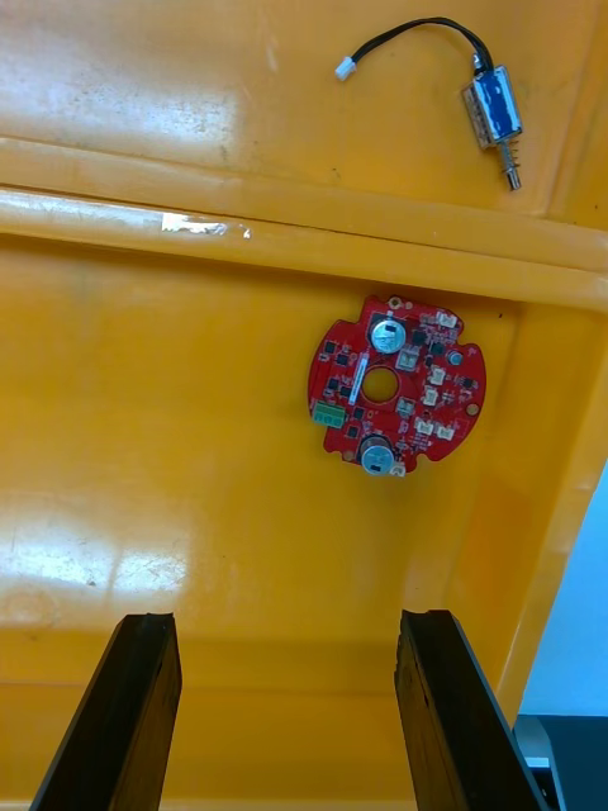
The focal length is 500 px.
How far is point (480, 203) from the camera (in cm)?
24.3
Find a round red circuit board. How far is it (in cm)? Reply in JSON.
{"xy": [395, 384], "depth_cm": 26.3}
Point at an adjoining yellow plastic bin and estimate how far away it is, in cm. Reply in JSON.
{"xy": [151, 77], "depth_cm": 21.7}
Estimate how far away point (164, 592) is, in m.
0.296
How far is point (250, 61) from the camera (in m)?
0.218
